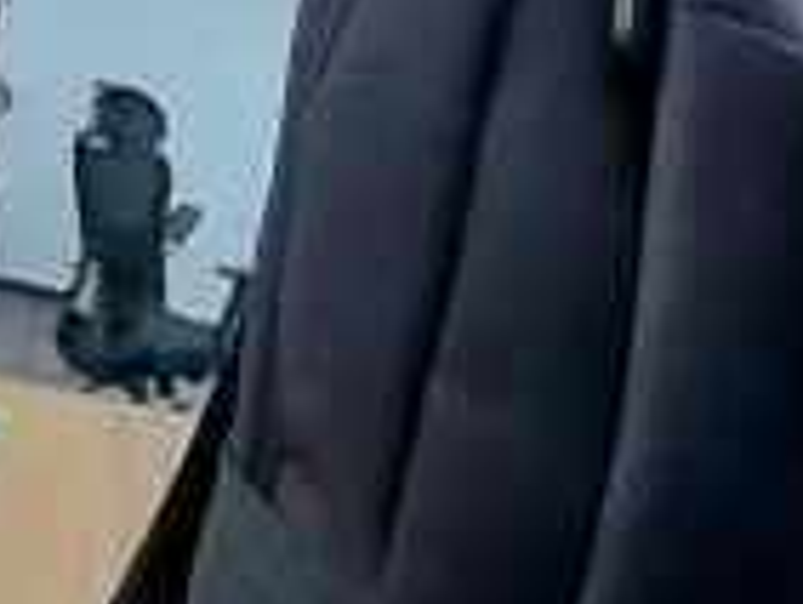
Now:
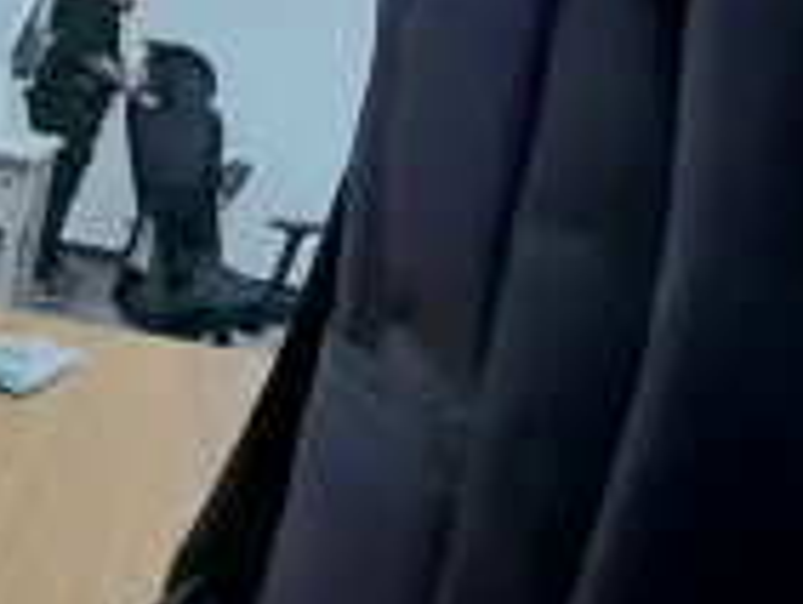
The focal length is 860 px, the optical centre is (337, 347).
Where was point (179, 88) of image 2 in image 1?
[128, 131]
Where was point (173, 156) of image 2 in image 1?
[120, 199]
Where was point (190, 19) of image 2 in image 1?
[140, 62]
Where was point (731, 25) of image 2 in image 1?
[713, 126]
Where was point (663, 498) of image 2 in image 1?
out of view
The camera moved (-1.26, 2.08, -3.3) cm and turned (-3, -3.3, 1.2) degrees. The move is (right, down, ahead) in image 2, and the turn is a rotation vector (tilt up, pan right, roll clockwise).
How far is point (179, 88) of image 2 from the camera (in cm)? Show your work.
Same point in image 1: (128, 131)
Lens distortion: too large to triangulate
Estimated depth ≈ 238.9 cm
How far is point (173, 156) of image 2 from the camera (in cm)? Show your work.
Same point in image 1: (120, 199)
Lens distortion: small
With the camera's turn undone = (120, 199) rotated by (3, 3.3, -1.2) degrees = (167, 158)
Shift in x = 167 - 173 = -6 px, too small to triangulate
Estimated depth ≈ 241.4 cm
